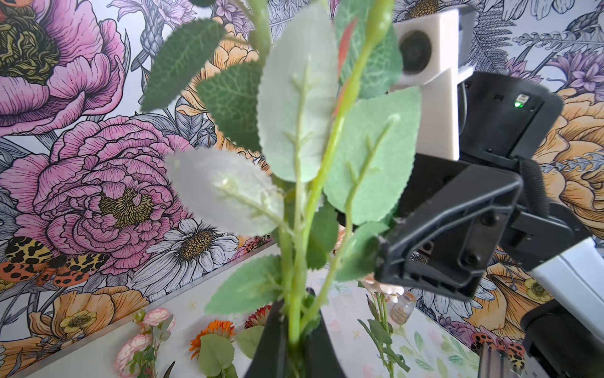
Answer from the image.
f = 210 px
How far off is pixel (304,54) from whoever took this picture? Judging by eye, pixel (304,54) is 6.1 centimetres from the camera.
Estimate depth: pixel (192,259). In this image, the depth of pixel (192,259) is roughly 66.4 centimetres.
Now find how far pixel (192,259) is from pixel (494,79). The estimated distance from pixel (192,259) to pixel (494,79) is 75.3 centimetres.
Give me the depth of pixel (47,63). Looking through the camera, pixel (47,63) is about 32.3 centimetres away.
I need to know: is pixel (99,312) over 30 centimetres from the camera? Yes
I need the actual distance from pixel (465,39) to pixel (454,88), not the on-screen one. Pixel (465,39) and pixel (454,88) sit about 2.6 centimetres from each other.
